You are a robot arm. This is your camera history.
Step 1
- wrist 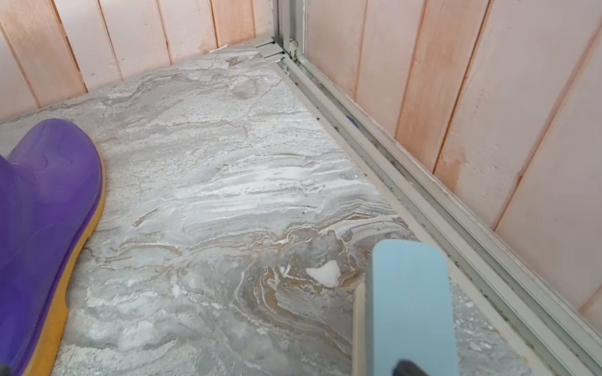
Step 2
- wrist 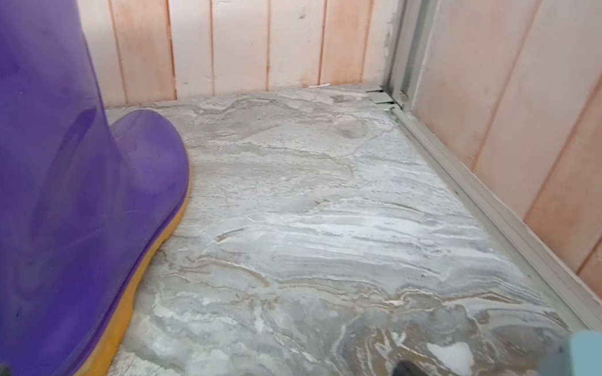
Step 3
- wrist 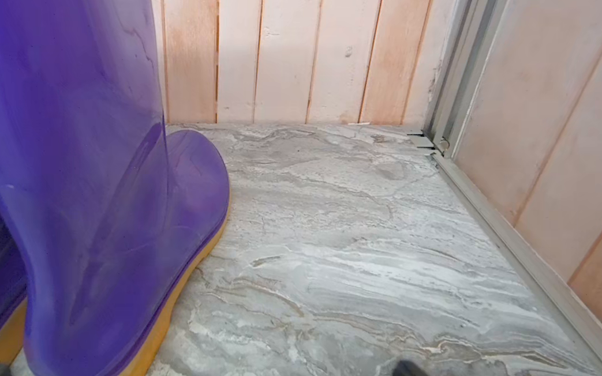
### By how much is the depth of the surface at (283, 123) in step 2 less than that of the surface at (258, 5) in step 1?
3.5 inches

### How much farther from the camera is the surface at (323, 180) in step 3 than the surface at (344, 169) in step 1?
2.1 inches

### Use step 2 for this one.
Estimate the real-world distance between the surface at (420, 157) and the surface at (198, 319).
roughly 9.4 inches

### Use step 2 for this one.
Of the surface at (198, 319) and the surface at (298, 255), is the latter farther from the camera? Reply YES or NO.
YES

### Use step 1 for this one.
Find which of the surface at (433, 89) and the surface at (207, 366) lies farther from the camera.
the surface at (433, 89)

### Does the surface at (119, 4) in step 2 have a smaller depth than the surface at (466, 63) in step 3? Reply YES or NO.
YES

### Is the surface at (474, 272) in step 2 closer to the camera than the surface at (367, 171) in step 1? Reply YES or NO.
YES

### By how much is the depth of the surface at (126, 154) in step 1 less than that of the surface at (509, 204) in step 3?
4.1 inches

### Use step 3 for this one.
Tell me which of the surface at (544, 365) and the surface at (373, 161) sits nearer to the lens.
the surface at (544, 365)

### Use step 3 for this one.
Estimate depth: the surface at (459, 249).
roughly 13.4 inches

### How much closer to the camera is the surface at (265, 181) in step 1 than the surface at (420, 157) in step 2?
1.9 inches

